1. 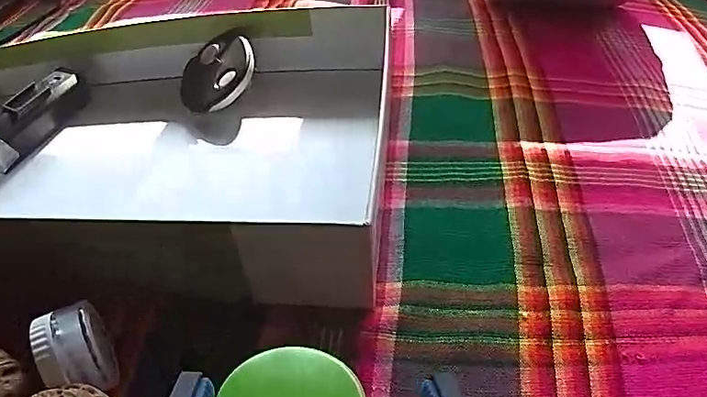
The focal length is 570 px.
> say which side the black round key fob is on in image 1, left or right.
left
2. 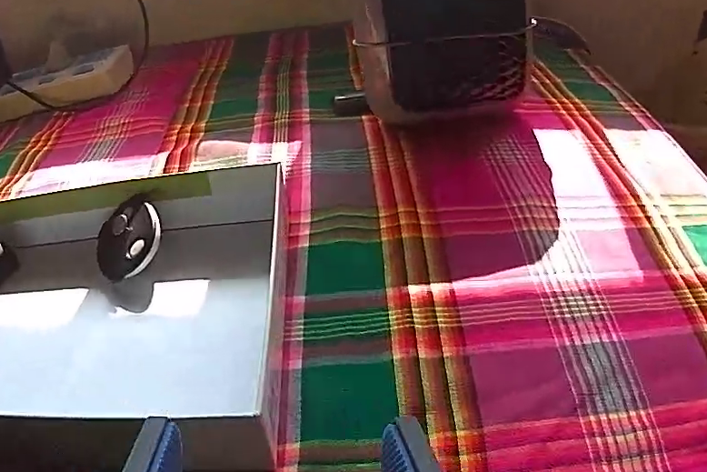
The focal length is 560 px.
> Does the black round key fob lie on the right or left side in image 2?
left
